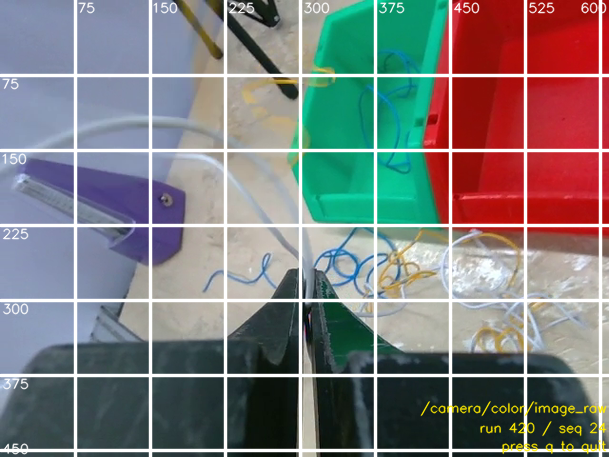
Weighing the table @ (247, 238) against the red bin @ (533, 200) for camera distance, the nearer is the red bin.
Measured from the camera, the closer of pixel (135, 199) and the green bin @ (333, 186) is the green bin @ (333, 186).
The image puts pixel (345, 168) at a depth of 35.5 centimetres.
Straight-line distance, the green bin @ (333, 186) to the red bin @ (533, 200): 17.1 centimetres.
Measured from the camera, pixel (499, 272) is 25.7 centimetres away.
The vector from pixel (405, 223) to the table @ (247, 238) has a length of 22.4 centimetres.
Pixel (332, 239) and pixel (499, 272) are 15.3 centimetres apart.
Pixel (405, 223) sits 27.9 centimetres from the camera.
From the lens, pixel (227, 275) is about 45.2 centimetres away.
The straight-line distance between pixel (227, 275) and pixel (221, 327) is 6.2 centimetres.
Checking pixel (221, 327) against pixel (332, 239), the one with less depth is pixel (332, 239).
